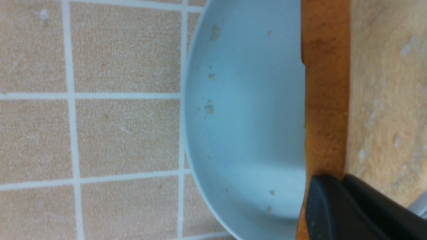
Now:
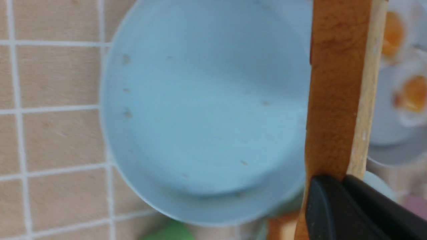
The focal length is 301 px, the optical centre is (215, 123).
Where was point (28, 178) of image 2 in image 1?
[82, 184]
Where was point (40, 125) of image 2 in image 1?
[99, 117]
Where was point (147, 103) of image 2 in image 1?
[238, 94]
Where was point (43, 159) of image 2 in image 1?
[101, 161]
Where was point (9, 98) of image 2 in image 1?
[60, 78]
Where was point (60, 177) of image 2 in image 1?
[121, 185]
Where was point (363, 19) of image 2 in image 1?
moved
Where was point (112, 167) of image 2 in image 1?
[186, 175]
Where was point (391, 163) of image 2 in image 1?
out of view
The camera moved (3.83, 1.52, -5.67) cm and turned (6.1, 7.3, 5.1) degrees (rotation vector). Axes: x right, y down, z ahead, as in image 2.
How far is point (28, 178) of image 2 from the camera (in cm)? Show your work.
Match in image 1: (82, 184)
Lens distortion: small
With the camera's turn undone = (82, 184) rotated by (-6.1, -7.3, -5.1) degrees = (36, 238)
Parallax in y = 238 − 178 = 60 px
Pixels from centre = 238 − 123 = 115 px
Depth = (focal length × move down − pixels from centre × move ahead) ÷ parallax = (301 × 1.52 − 115 × (-5.67)) ÷ 60 = (457.52 − (-652.05)) ÷ 60 = 1109.57 ÷ 60 = 18.5 cm
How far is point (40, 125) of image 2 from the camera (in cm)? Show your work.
Match in image 1: (99, 117)
Lens distortion: small
With the camera's turn undone = (99, 117) rotated by (-6.1, -7.3, -5.1) degrees = (53, 163)
Parallax in y = 163 − 125 = 38 px
Pixels from centre = 163 − 123 = 40 px
Depth = (focal length × move down − pixels from centre × move ahead) ÷ parallax = (301 × 1.52 − 40 × (-5.67)) ÷ 38 = (457.52 − (-226.8)) ÷ 38 = 684.32 ÷ 38 = 18.0 cm
